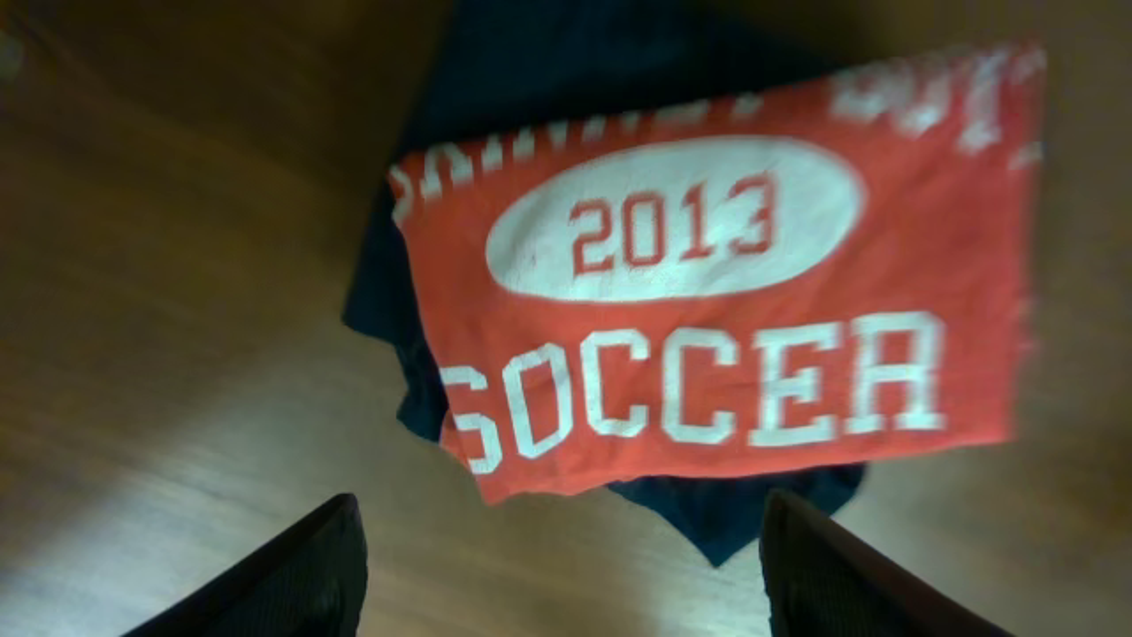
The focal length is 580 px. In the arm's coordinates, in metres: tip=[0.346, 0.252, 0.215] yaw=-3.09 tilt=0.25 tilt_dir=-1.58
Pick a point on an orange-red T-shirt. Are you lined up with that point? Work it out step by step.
Orange-red T-shirt: at (720, 271)
Spot straight below the gripper: (561, 323)
Error right in the image: about 0.065 m
Error up in the image: about 0.025 m
Image right, in the arm's axes = (cos(yaw), sin(yaw)) = (cos(-3.09), sin(-3.09)) = (-0.999, -0.052)
Image up, in the arm's axes = (-sin(yaw), cos(yaw)) = (0.052, -0.999)
Move = error right * image right + error up * image up = 0.065 * (-0.999, -0.052) + 0.025 * (0.052, -0.999) = (-0.064, -0.028) m
Goal = tip + move = (0.346, 0.252) + (-0.064, -0.028) = (0.282, 0.224) m
Length of the move = sqrt((-0.064)^2 + (-0.028)^2) = 0.070 m
Lined up (within 0.02 m)? 0.070 >= 0.02, so no
